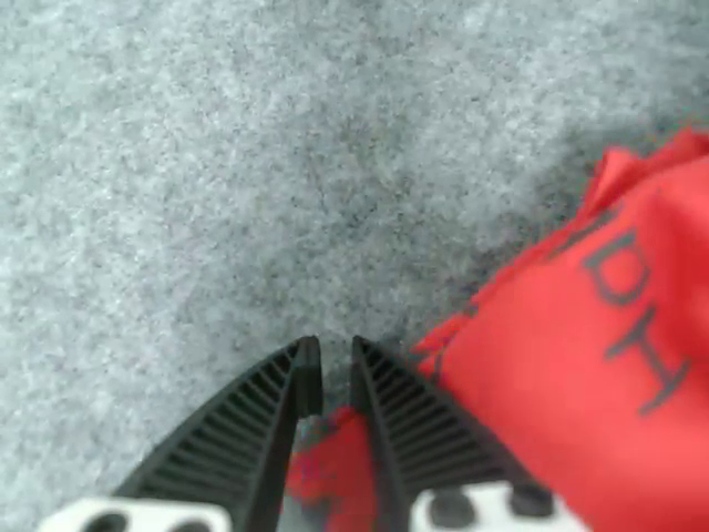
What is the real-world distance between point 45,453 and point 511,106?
0.497 ft

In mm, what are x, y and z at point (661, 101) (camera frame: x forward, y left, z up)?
(130, -80, 43)

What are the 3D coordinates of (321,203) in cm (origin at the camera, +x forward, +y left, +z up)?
(13.3, 0.8, 1.7)

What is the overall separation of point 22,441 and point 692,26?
0.207 metres

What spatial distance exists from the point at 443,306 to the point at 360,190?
0.037 m

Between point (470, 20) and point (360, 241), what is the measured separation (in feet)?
0.220

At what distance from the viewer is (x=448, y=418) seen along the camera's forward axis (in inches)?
3.69

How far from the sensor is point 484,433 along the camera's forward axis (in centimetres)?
9.1

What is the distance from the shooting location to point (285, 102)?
0.137m

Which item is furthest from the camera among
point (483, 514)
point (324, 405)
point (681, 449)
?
point (324, 405)

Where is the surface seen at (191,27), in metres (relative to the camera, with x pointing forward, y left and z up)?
(0.141, 0.045, 0.067)

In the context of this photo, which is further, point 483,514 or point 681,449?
point 681,449

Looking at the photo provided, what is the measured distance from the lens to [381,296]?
0.424 ft

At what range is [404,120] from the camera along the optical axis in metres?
0.134

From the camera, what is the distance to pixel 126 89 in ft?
0.458

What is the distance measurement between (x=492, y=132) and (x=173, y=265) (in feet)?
0.300

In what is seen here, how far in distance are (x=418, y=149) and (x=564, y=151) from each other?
3.8 cm

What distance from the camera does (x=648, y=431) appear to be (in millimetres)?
94

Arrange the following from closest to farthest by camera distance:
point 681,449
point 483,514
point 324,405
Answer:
point 483,514 < point 681,449 < point 324,405

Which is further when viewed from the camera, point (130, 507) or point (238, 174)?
point (238, 174)

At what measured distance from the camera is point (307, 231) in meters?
0.132

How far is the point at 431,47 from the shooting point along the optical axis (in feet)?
0.446

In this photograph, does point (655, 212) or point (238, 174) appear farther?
point (238, 174)
